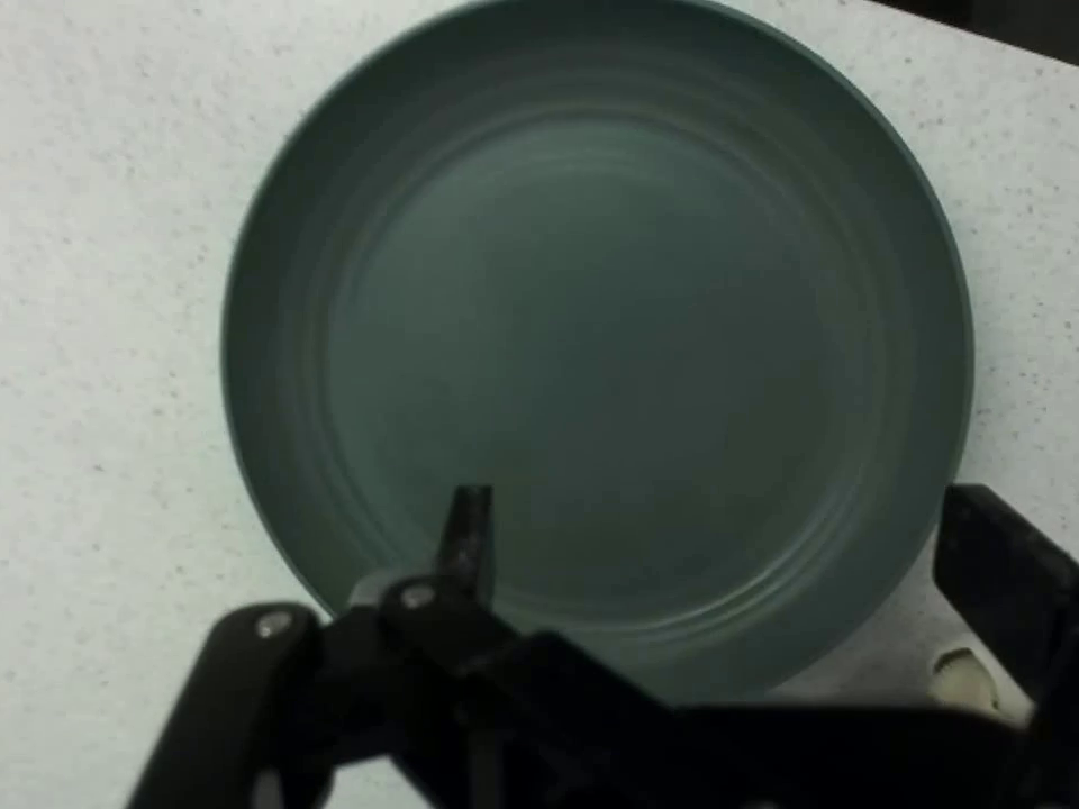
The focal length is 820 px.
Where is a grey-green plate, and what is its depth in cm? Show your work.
Position in the image: (600, 299)
Opposite edges: (243, 232), (964, 425)
Span in the image = √((964 − 243)² + (425 − 232)²) = 746 px
Real span ≈ 25.6 cm
Depth = focal length × real span / span in the image = 820 × 25.6 / 746 = 28.1 cm
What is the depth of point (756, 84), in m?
0.271
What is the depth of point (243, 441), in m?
0.302
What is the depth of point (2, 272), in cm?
32.6
